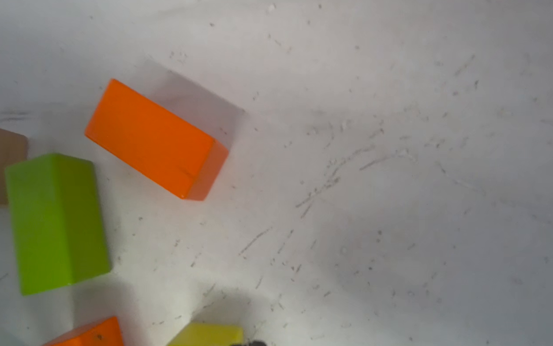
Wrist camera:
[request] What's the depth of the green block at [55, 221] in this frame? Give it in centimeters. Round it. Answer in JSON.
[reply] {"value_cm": 13}
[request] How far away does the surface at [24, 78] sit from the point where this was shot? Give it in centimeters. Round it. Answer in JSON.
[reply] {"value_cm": 17}
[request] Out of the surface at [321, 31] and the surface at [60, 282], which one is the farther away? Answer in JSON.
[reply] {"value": "surface at [321, 31]"}
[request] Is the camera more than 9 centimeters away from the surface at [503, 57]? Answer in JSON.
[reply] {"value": true}
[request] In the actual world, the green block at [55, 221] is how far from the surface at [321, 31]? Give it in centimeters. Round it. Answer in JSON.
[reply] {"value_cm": 16}
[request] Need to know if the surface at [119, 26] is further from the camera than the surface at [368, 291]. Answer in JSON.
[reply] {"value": true}
